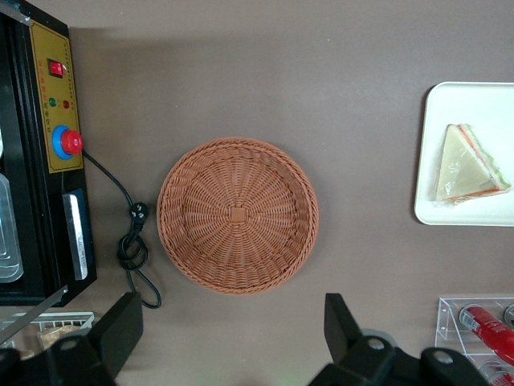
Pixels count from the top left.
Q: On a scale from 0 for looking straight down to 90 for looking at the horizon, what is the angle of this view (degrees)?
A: 10 degrees
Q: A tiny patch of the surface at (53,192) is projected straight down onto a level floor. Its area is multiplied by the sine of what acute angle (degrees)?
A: 1 degree
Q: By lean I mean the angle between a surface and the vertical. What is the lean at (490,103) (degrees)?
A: 89 degrees
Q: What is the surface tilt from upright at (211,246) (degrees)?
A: 88 degrees
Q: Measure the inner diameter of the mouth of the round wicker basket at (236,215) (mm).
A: 273mm
